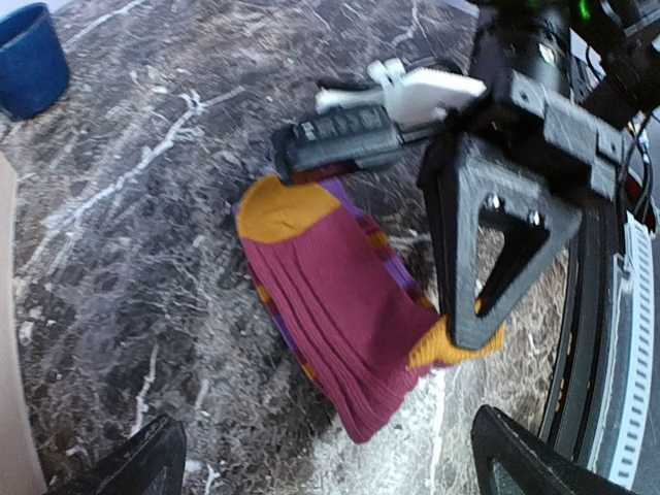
Question: Numbering the items starting from the image's left edge, which gets number 1, the sock at <363, 330> or the dark blue mug at <35, 74>?
A: the dark blue mug B: the sock
Answer: A

Question: Which half of the picture (left or right) would you mask so that the dark blue mug at <35, 74> stays visible?
A: left B: right
Answer: B

